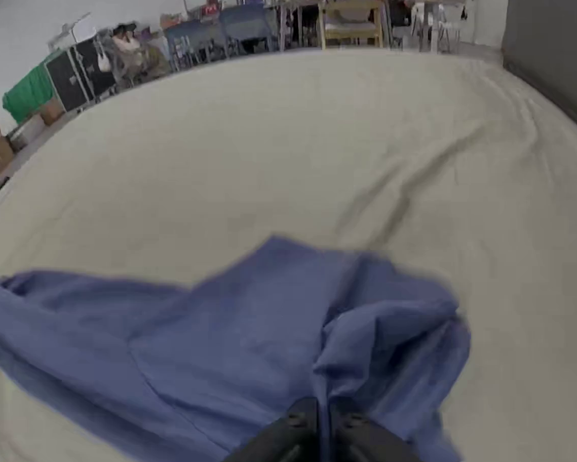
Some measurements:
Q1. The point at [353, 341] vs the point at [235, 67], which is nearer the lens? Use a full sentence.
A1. Between the point at [235, 67] and the point at [353, 341], the nearer to the camera turns out to be the point at [353, 341].

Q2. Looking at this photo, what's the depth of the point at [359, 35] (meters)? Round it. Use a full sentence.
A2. Along the camera's viewing axis, the point at [359, 35] is 2.28 metres out.

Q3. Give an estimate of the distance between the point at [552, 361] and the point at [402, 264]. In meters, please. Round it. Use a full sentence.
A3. Going straight from the point at [552, 361] to the point at [402, 264] covers 0.15 metres.

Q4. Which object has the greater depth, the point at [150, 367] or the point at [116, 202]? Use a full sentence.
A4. Of the point at [150, 367] and the point at [116, 202], the camera is farther from the point at [116, 202].

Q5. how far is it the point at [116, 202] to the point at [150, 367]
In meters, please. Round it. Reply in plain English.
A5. Straight-line distance, the point at [116, 202] to the point at [150, 367]: 0.33 metres.

